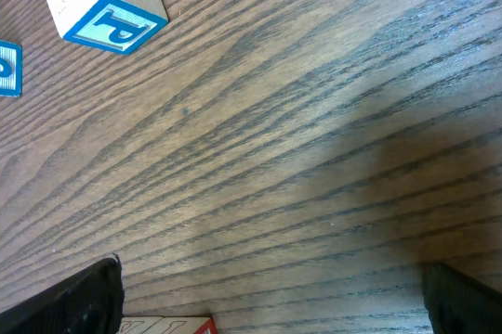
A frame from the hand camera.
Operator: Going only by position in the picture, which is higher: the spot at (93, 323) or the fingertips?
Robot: The fingertips are higher in the picture.
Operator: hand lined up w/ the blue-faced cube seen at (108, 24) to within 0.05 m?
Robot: No.
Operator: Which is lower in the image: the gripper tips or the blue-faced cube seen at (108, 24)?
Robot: The gripper tips are lower in the image.
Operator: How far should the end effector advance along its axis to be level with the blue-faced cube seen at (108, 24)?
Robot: 5.5 cm more.
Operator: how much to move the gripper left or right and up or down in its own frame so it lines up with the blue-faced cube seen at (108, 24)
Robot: Move 6.7 cm to the left and 7.3 cm up.
